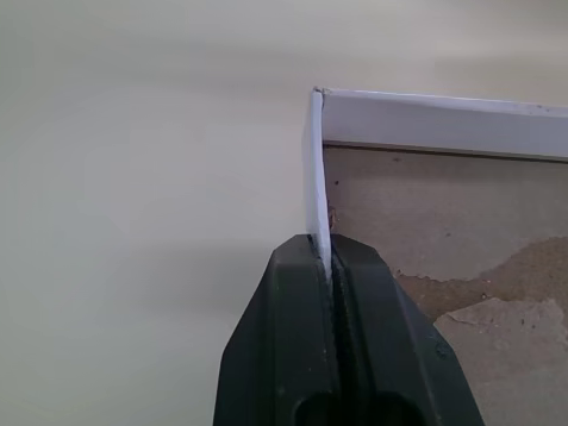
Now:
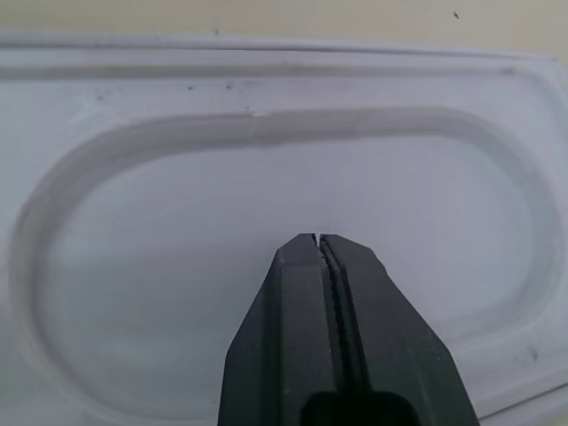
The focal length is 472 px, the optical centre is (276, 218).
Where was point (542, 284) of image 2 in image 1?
out of view
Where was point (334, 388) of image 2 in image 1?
on the gripper
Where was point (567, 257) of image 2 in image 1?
out of view
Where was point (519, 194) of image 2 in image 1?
out of view
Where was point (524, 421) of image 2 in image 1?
out of view
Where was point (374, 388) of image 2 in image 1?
on the gripper
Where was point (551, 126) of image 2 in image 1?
out of view
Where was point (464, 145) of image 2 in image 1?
out of view
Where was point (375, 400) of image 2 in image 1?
on the gripper
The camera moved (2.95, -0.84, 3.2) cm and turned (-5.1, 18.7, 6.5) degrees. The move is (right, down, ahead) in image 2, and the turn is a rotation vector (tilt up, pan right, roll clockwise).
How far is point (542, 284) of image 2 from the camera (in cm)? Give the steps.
Match in image 1: out of view, so can't triangulate
Estimated depth: about 11.9 cm
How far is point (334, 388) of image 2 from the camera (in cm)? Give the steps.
Match in image 1: it moves with the camera, so can't triangulate
Estimated depth: about 5.8 cm
